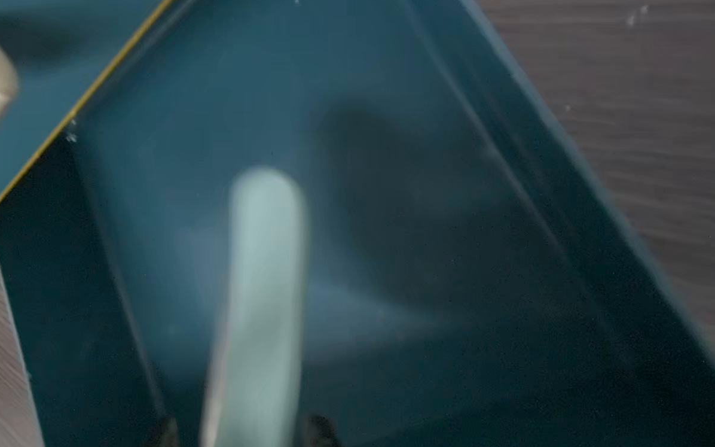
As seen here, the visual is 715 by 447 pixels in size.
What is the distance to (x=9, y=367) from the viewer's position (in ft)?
0.752

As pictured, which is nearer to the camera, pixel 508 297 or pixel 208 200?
pixel 508 297

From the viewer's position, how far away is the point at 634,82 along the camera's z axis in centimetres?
14.0

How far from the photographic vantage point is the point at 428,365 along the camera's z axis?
6.01 inches

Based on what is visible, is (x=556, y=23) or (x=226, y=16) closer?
(x=556, y=23)

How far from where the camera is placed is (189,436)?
176 millimetres

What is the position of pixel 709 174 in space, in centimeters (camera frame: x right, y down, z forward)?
(9.1, -1.3, 13.6)

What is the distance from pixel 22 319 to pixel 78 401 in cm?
3.8

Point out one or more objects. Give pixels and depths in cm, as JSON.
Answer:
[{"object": "open bottom drawer", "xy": [504, 215], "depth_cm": 14.6}]

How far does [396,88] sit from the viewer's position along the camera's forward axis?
0.151 metres

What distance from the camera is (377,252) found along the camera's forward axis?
0.513 feet

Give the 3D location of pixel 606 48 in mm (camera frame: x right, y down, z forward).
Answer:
(71, -49, 142)

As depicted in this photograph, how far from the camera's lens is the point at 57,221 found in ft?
0.531

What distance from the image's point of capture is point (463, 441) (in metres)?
0.143

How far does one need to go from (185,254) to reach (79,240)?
0.054 meters

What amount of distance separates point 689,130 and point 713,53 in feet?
0.065

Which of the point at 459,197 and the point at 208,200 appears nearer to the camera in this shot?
the point at 459,197

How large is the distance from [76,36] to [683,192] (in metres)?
0.167
